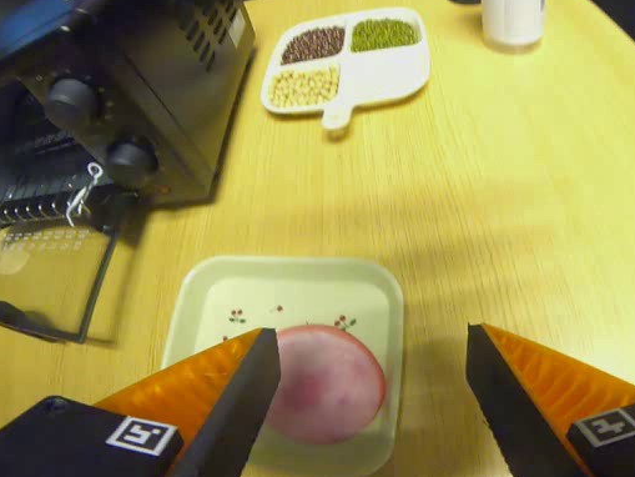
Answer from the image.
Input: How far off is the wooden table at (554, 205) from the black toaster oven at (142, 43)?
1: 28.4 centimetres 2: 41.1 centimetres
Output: 1
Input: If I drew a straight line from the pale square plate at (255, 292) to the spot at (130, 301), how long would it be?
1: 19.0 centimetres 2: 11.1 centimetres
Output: 2
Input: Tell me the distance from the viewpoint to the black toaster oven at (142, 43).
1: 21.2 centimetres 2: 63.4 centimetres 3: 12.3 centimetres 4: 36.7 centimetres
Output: 1
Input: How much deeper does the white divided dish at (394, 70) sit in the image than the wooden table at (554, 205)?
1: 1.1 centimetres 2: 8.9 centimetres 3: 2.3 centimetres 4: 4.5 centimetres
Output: 2
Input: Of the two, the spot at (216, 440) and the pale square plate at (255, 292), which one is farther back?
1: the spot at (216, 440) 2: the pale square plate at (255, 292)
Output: 2
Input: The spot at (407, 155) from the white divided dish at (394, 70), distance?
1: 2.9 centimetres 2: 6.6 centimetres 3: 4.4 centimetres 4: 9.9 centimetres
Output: 4
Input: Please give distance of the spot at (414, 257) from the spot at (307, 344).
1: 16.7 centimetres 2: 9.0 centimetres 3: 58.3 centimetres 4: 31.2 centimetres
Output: 2
